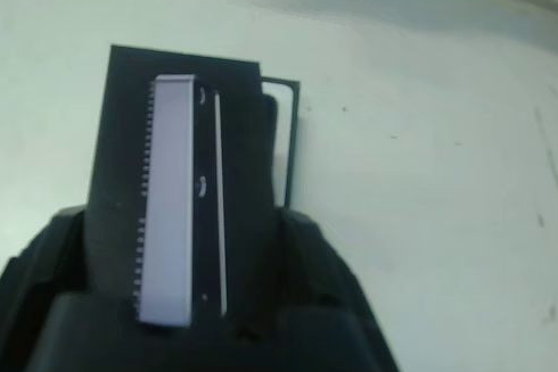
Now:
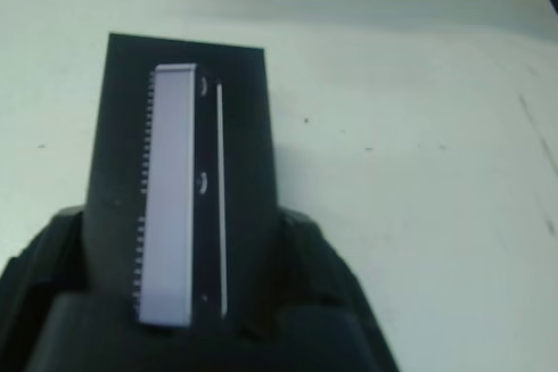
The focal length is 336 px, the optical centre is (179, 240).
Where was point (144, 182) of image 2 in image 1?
moved
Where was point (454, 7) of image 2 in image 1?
[483, 32]
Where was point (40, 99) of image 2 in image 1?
hidden
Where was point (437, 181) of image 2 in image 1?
[436, 169]
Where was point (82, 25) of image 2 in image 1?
[170, 16]
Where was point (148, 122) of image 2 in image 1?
moved
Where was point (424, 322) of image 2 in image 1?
[402, 269]
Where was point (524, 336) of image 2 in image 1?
[484, 293]
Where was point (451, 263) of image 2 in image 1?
[434, 231]
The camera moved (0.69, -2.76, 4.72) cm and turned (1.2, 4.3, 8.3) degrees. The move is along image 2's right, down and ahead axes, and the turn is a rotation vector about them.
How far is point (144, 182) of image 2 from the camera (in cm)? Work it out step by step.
Same point in image 1: it moved, so can't triangulate
Estimated depth ~ 9.7 cm
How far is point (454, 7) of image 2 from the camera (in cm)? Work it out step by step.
Same point in image 1: (483, 32)
Lens distortion: too large to triangulate
Estimated depth ~ 18.2 cm
